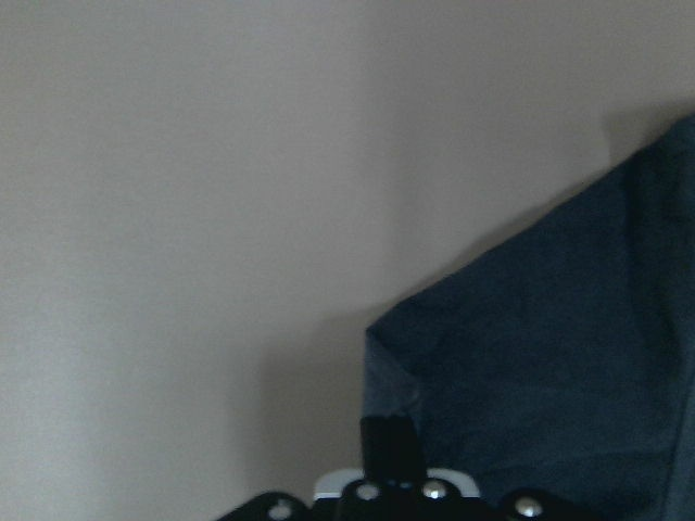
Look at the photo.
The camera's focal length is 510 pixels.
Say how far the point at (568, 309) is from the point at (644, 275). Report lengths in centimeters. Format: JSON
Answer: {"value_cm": 2.8}
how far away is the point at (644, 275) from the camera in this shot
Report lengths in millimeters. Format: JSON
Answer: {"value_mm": 168}
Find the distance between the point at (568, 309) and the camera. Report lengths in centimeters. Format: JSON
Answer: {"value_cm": 16.8}
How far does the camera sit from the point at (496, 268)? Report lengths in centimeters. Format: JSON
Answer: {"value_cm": 16.2}
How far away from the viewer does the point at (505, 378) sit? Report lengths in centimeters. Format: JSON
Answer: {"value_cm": 16.5}
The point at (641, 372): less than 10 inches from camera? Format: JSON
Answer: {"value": true}
